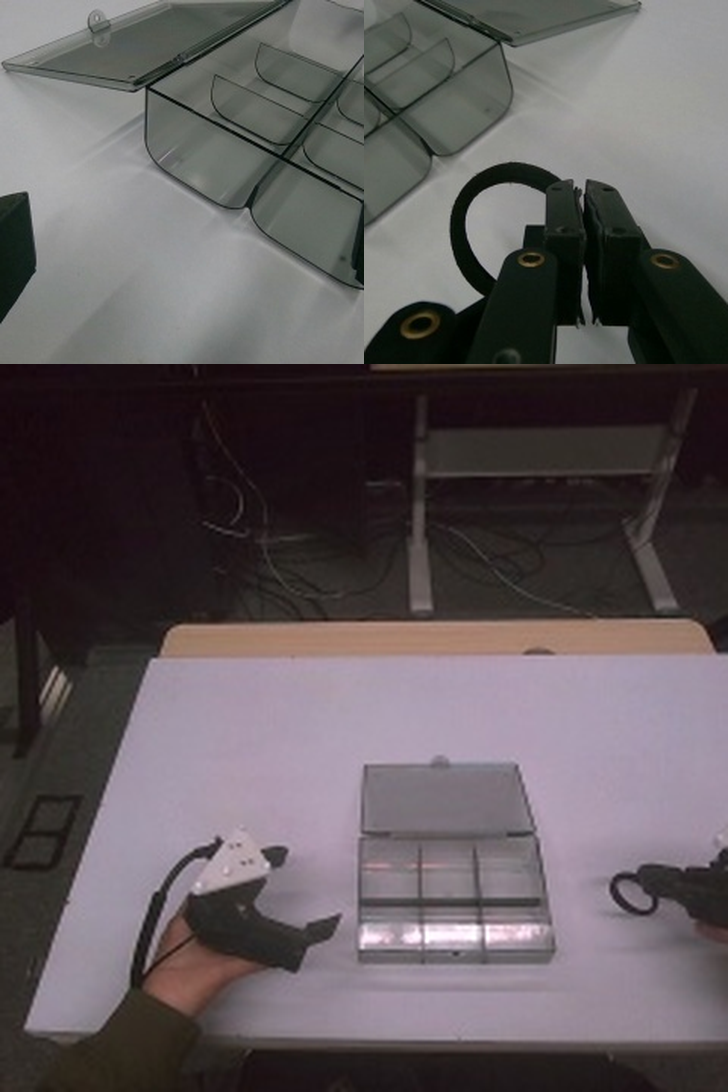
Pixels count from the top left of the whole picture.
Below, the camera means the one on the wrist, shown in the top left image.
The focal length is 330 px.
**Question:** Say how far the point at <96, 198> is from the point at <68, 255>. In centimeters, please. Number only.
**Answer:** 3.2

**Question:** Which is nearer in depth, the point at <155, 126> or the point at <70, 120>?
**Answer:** point at <155, 126>

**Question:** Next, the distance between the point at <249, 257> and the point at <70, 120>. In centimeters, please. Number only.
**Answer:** 12.8

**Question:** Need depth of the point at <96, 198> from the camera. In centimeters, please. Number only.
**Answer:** 15.9

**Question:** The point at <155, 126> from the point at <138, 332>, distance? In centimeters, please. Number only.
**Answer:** 8.9

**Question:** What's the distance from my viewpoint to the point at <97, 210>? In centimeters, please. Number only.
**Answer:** 15.4

